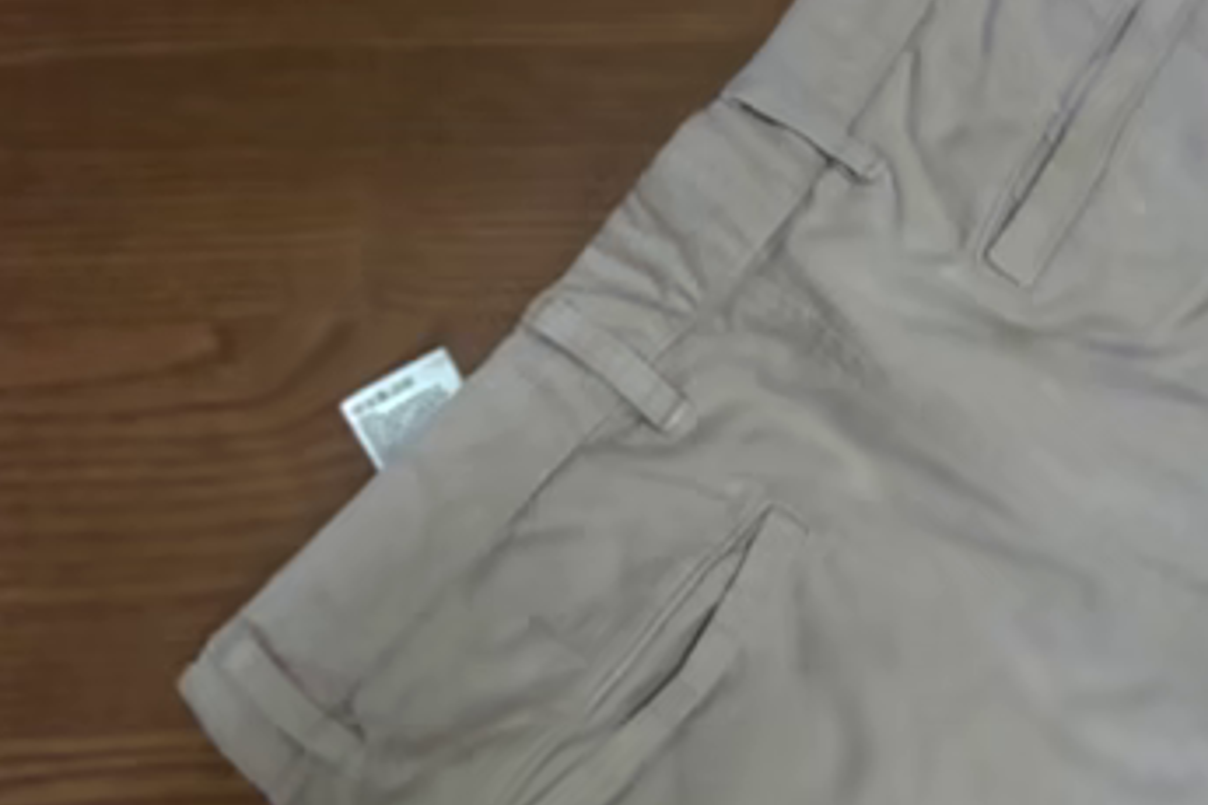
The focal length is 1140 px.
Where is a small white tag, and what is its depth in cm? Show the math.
Location: (407, 404)
Opposite edges: (358, 437), (457, 371)
Size in the image = √((457 − 358)² + (437 − 371)²) = 119 px
Actual size ≈ 3.7 cm
Depth = focal length × actual size / size in the image = 1140 × 3.7 / 119 = 35.4 cm
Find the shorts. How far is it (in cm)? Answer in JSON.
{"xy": [1048, 572], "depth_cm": 37.5}
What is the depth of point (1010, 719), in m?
0.37
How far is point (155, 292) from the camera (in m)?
0.35
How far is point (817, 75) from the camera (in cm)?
38.2
